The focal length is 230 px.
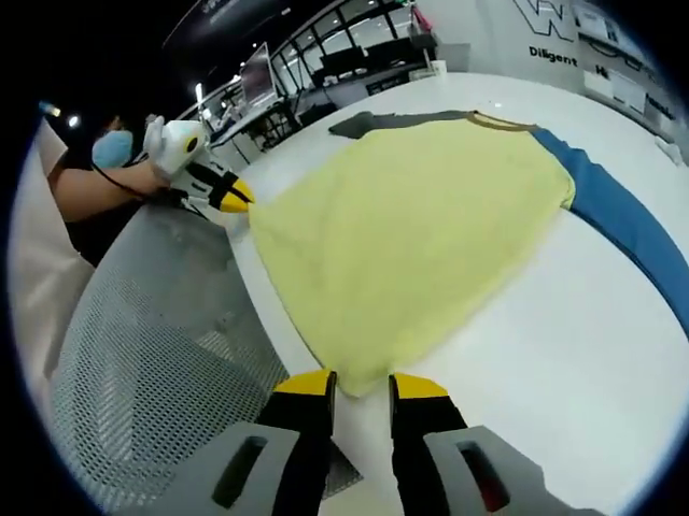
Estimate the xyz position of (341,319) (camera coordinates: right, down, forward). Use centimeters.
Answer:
(-1.1, 3.6, 16.1)

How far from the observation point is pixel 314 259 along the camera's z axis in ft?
0.680

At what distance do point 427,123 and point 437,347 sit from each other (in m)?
0.371

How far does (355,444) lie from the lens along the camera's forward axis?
0.105 m

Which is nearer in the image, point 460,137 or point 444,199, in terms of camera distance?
point 444,199

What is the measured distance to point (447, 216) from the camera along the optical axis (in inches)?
7.29

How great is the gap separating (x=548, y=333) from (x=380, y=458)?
12.5 centimetres

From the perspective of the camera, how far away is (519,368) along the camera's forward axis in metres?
0.098

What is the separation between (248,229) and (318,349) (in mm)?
232

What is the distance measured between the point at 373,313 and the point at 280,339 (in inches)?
3.09

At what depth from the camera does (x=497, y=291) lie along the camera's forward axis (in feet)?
0.431

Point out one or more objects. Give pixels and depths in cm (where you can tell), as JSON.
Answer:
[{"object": "grey sleeve", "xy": [393, 122], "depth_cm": 37.8}, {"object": "blue sleeve", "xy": [635, 237]}, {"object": "garment", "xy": [420, 226], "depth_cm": 18.9}]

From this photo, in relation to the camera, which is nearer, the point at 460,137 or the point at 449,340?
the point at 449,340

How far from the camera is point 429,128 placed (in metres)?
0.310

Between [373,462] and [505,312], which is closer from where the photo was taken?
[373,462]

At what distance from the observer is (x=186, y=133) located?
0.183m

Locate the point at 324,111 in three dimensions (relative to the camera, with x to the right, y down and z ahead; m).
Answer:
(-0.386, -1.859, 2.197)

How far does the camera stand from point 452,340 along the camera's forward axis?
126 mm
